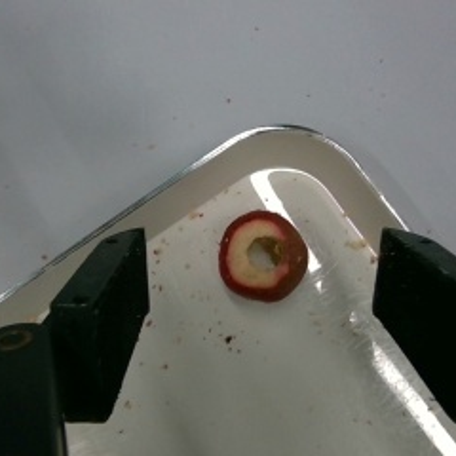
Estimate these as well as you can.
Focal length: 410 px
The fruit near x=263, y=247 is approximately 3 cm in width.
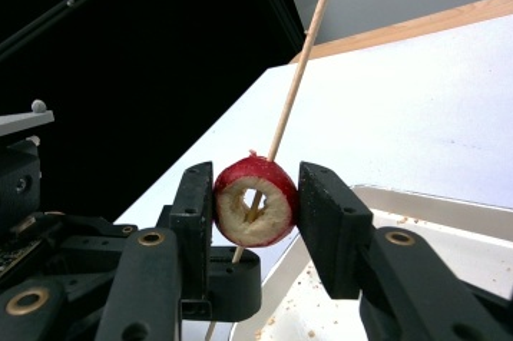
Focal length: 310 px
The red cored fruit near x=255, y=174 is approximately 2 cm in width.
